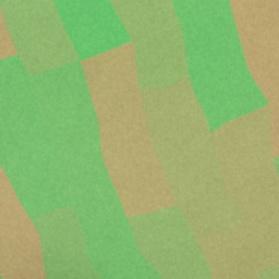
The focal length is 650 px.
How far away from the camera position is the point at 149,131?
16.9 cm

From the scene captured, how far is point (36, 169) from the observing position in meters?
0.169

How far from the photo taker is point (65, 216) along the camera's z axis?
174 millimetres

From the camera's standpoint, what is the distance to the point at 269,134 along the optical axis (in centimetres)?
17.2

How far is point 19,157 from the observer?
0.168 metres

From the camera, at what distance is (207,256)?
18.2 centimetres
